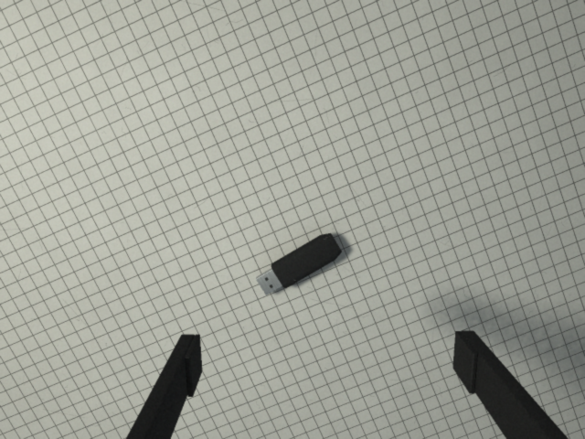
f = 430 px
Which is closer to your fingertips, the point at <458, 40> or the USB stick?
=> the USB stick
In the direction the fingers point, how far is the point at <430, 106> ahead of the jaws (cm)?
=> 12.8 cm
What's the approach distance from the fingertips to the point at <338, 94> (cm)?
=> 12.8 cm
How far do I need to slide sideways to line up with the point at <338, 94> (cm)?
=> 1.5 cm right
